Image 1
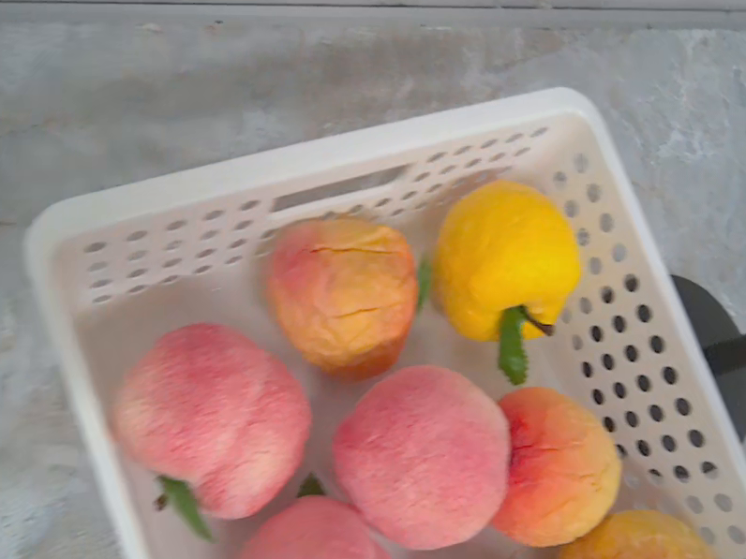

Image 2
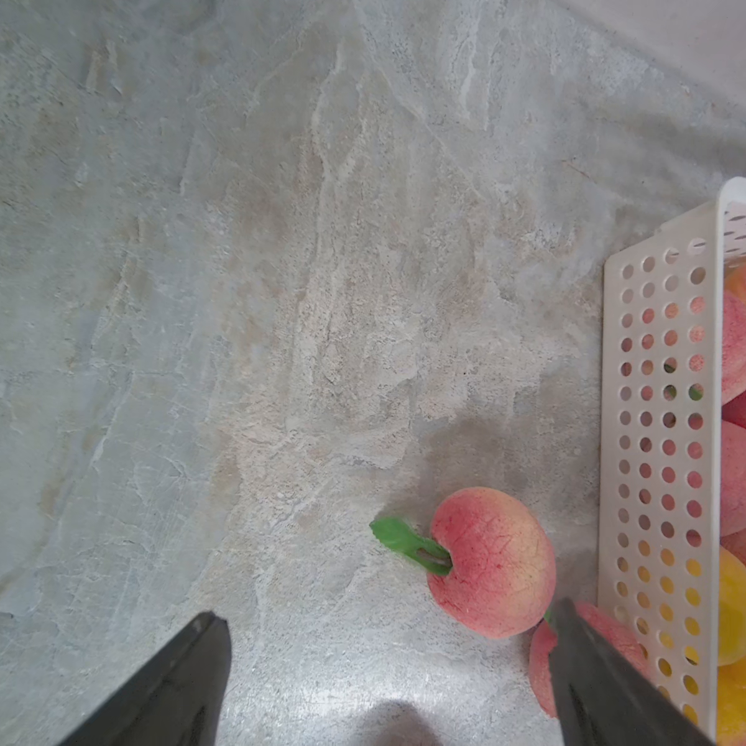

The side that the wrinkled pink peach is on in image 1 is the left.
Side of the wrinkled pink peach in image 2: right.
